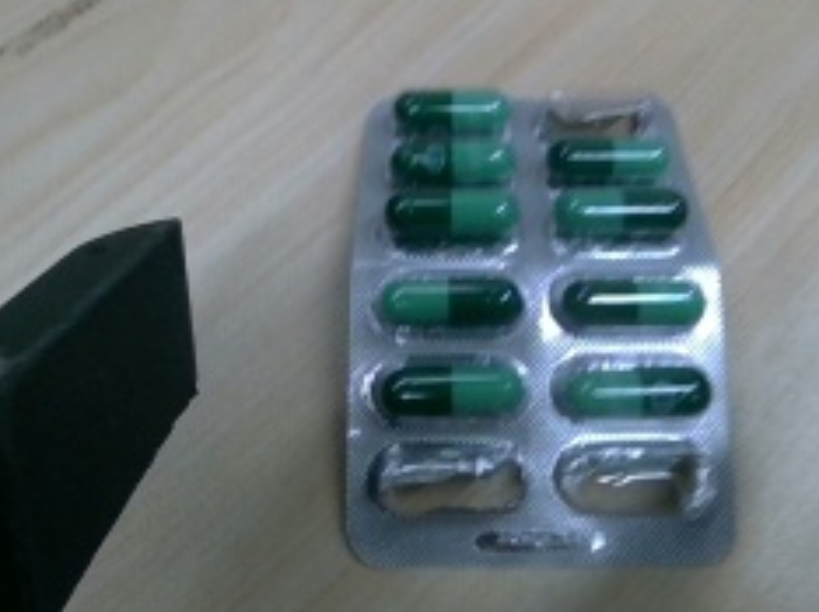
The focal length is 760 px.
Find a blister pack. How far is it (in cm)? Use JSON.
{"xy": [540, 368], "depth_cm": 11.9}
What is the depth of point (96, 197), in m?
0.139
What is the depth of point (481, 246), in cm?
12.7
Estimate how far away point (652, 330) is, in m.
0.119
